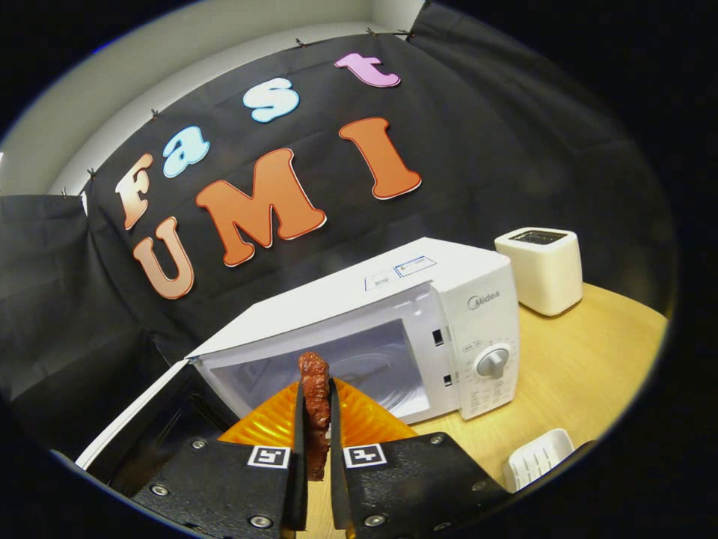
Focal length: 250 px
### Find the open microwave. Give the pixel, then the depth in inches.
(357, 329), 9.3 inches

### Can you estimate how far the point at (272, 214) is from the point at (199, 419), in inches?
23.4 inches.

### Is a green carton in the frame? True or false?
False.

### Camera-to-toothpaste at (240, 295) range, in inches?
Not in frame.

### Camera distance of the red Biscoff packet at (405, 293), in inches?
Not in the image.

